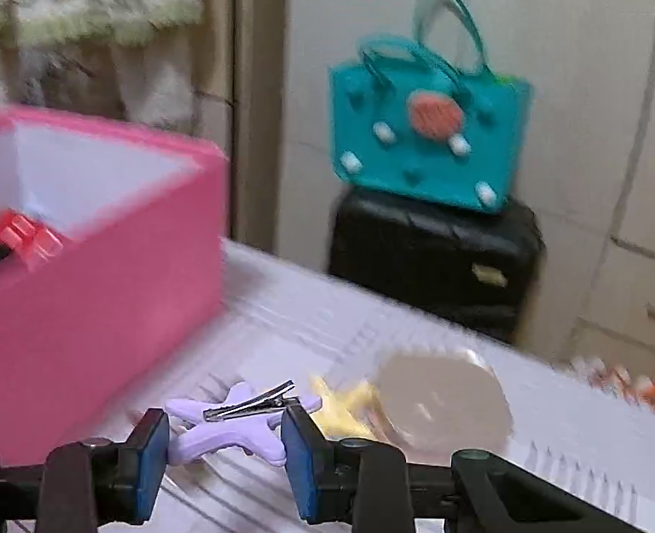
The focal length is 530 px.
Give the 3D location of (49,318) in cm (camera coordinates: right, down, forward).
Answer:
(-11.5, 2.1, 20.4)

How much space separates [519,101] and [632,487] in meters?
0.65

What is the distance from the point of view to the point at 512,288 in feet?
2.71

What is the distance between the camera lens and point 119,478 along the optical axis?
0.283 ft

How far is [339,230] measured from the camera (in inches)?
35.21

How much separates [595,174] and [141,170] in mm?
830

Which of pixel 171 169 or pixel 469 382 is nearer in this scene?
pixel 469 382

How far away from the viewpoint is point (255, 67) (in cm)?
118.5

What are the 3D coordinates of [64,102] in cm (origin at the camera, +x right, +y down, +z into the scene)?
(-75.8, -50.4, 142.3)

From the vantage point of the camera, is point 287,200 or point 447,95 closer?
point 447,95

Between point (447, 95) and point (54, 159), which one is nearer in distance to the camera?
point (54, 159)

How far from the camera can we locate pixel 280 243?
1.25 meters

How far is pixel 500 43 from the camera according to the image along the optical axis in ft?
2.84

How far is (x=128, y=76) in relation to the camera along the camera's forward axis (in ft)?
3.90

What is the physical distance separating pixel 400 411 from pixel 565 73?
80.4cm

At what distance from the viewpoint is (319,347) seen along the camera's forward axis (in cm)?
33.7

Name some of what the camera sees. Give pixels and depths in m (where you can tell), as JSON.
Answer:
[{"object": "striped cloth", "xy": [557, 436], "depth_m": 0.292}, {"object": "yellow star clip", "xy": [346, 400], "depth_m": 0.285}, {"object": "black suitcase", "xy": [437, 254], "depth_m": 0.846}, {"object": "teal bag", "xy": [433, 145], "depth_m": 0.830}, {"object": "purple star hair clip", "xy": [230, 414]}, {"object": "pink box", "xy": [12, 349], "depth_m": 0.187}]

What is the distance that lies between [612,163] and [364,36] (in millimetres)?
510
